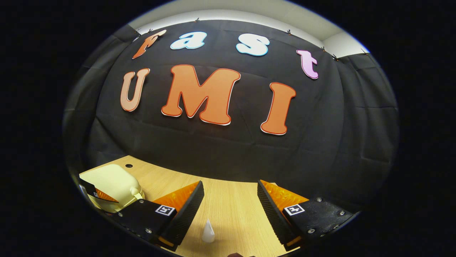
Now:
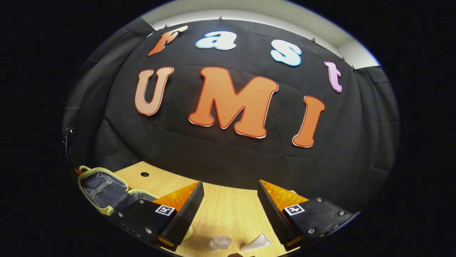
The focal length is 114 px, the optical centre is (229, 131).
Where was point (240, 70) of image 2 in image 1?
[204, 64]
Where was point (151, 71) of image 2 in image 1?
[133, 73]
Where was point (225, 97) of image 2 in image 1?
[191, 89]
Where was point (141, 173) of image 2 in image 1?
[126, 165]
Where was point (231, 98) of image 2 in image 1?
[196, 90]
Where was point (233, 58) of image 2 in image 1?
[200, 55]
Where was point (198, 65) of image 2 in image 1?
[170, 64]
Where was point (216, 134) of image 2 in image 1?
[186, 123]
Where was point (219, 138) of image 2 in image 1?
[188, 127]
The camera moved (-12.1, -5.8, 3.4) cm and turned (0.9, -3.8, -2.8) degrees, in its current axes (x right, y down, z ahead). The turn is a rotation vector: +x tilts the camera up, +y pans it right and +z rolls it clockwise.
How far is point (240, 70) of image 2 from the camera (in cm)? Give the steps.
Match in image 1: (204, 64)
Lens distortion: too large to triangulate
Depth ~ 47.0 cm
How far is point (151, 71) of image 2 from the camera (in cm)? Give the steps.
Match in image 1: (133, 73)
Lens distortion: too large to triangulate
Depth ~ 48.1 cm
